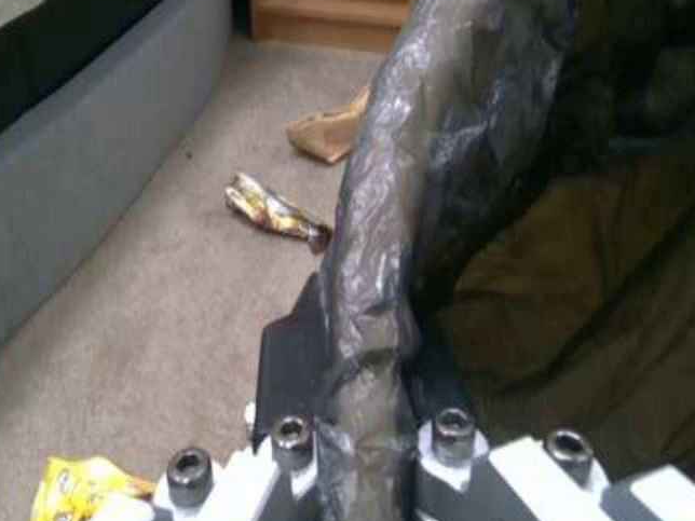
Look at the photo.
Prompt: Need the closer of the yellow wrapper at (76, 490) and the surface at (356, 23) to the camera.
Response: The yellow wrapper at (76, 490) sits closer.

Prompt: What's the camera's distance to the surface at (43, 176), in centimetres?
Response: Roughly 63.2 cm.

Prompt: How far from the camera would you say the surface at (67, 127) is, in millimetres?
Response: The surface at (67, 127) sits about 657 mm away.

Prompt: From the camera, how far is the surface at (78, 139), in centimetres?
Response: It's about 67.6 cm away.

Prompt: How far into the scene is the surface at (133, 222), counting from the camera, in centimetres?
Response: The surface at (133, 222) sits about 79.3 cm away.

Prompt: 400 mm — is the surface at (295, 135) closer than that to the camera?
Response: No.

